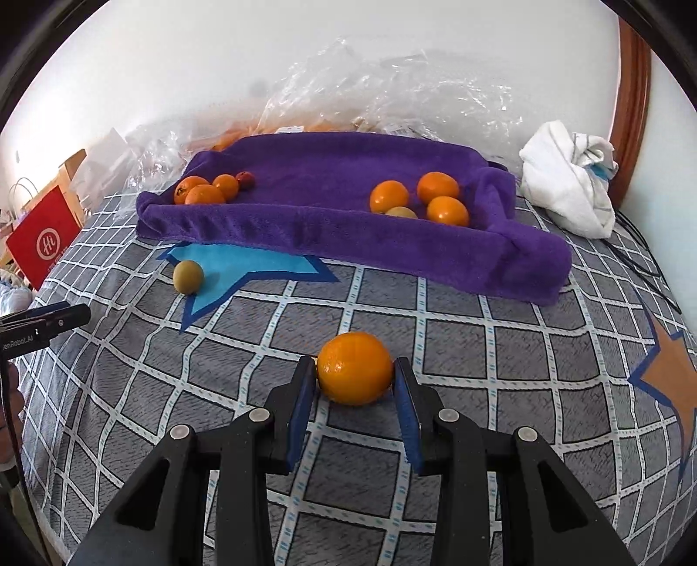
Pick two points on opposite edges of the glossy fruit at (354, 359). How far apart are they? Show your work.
Physical size ≈ 3.3 cm
Opposite edges: (353, 331), (356, 406)
Size in pixels = √((356 - 353)² + (406 - 331)²) = 75 px
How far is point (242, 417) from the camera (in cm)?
7.3
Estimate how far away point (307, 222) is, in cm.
17.6
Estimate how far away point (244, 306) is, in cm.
16.5
